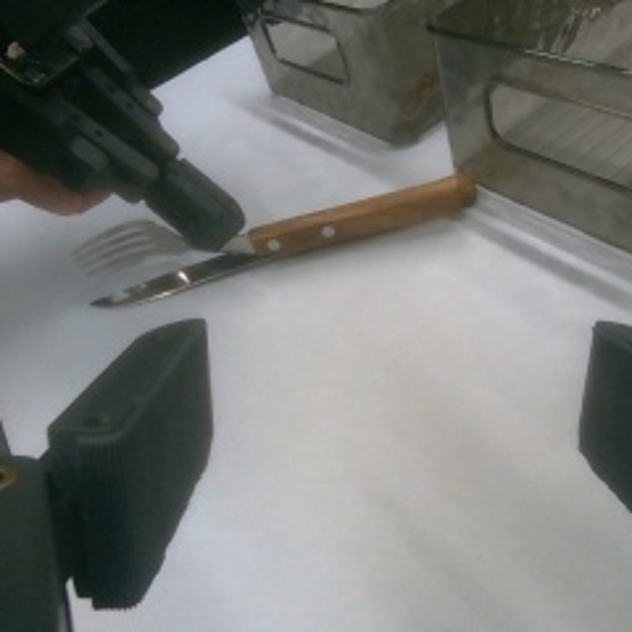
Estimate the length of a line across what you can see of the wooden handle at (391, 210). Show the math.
Real size ~ 10.8 cm
Endpoints: (253, 247), (475, 189)
Apparent size = sqrt((475 - 253)**2 + (247 - 189)**2) = 229 px
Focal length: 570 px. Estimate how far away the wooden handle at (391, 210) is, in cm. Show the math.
Distance from the camera = focal length * real size / apparent size = 570 * 10.8 / 229 = 26.9 cm
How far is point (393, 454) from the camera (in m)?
0.20
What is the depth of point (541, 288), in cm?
23.0
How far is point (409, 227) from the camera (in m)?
0.28
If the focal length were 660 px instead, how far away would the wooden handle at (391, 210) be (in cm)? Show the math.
Distance from the camera = focal length * real size / apparent size = 660 * 10.8 / 229 = 31.1 cm
